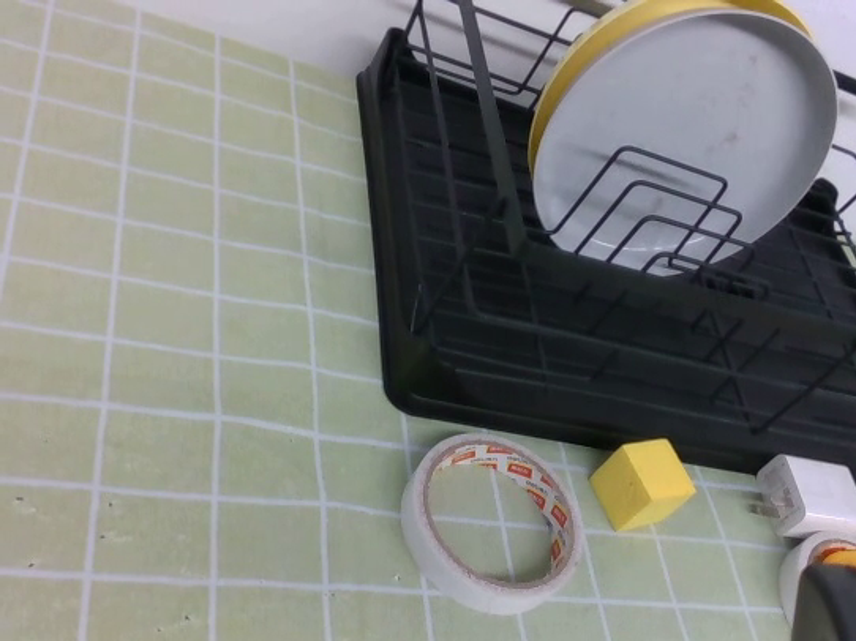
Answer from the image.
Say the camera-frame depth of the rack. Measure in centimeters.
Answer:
67.6
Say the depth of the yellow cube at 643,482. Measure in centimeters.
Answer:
51.2
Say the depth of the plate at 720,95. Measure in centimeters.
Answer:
59.7
